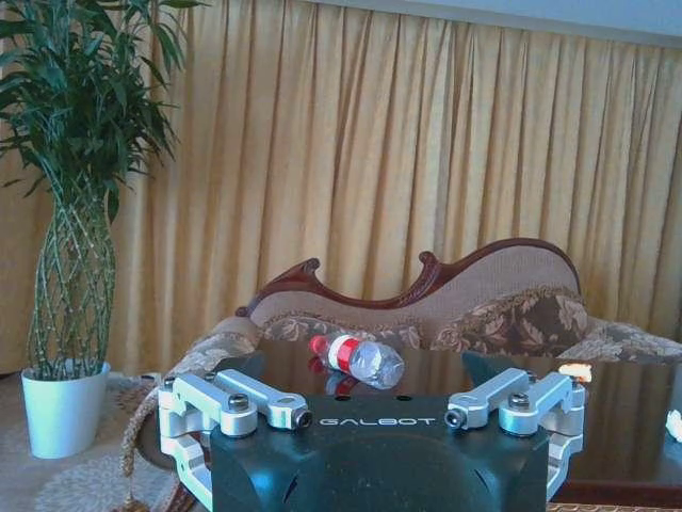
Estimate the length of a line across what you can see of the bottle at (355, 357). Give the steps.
True span ≈ 5.9 cm
Opposite edges: (349, 374), (363, 341)
Span in pixels = sqrt((363 - 349)^2 + (374 - 341)^2) = 36 px
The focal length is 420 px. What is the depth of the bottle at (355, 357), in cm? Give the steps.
Depth = focal length * true span / span in pixels = 420 * 5.9 / 36 = 68.8 cm
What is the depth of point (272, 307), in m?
1.926
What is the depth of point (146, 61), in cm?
192.2
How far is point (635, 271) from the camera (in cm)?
273.8
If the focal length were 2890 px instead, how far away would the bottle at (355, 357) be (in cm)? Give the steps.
Depth = focal length * true span / span in pixels = 2890 * 5.9 / 36 = 473.6 cm
